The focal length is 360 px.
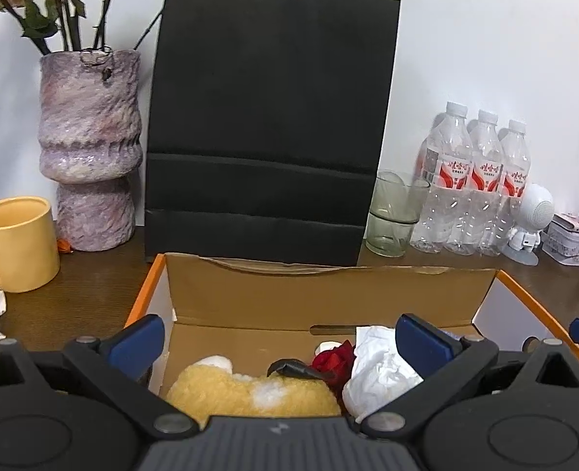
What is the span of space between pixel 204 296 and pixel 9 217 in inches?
10.47

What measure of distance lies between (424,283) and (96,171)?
1.178 ft

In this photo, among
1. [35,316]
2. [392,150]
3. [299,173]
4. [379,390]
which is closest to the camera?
[379,390]

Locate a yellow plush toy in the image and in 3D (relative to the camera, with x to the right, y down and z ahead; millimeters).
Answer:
[249,393], at (-22, 88, 188)

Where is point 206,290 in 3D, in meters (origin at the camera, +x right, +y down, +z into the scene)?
(-0.070, 0.047, 0.301)

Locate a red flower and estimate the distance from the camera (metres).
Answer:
(334, 359), 0.236 metres

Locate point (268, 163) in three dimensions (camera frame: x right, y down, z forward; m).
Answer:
(-0.023, -0.077, 0.382)

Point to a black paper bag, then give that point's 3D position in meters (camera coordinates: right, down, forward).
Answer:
(273, 126), at (-0.017, -0.114, 0.368)

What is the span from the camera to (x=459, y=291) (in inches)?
13.15

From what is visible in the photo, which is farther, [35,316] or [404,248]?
[404,248]

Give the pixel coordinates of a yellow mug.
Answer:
[15,245]

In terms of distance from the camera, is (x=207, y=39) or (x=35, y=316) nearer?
(x=35, y=316)

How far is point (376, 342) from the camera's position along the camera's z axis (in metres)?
0.213

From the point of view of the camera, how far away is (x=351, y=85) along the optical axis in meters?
0.355

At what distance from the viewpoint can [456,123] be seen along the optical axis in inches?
18.29

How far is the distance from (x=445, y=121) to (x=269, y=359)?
403mm

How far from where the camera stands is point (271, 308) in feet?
1.033

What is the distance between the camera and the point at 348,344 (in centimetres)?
24.7

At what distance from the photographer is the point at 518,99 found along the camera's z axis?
490mm

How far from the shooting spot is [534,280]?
480 mm

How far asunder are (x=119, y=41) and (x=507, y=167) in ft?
1.958
